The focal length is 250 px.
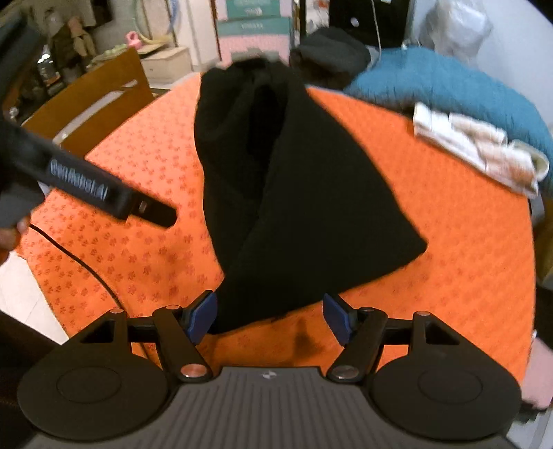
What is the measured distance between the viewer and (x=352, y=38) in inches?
18.72

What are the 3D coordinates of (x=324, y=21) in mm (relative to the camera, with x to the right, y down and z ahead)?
(189, -736, 647)

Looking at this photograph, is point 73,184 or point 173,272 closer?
point 73,184

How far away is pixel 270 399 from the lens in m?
0.048

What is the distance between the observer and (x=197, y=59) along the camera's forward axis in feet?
7.546

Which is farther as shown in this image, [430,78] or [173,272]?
[430,78]

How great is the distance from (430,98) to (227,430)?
0.496m

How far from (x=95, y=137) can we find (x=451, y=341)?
2.606 ft

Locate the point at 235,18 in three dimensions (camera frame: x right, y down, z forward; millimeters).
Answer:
(-73, -463, 402)

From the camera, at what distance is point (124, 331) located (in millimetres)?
70

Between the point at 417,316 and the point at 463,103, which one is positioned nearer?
the point at 417,316

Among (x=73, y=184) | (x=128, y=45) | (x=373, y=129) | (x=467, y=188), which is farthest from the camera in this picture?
(x=128, y=45)

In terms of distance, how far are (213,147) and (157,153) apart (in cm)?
22.9

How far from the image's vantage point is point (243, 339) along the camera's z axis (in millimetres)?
226

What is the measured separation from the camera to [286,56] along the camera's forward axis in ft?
1.552

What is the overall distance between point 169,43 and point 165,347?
3.314m

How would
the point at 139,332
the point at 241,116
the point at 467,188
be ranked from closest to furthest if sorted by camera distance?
the point at 139,332 → the point at 241,116 → the point at 467,188

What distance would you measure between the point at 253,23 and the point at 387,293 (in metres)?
0.560

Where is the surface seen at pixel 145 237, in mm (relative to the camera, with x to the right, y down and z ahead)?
(-152, 2, 293)

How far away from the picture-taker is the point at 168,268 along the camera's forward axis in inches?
10.60

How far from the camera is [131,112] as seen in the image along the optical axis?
23.96 inches

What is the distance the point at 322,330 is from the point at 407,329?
0.504ft

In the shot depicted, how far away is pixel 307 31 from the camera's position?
1.909 feet
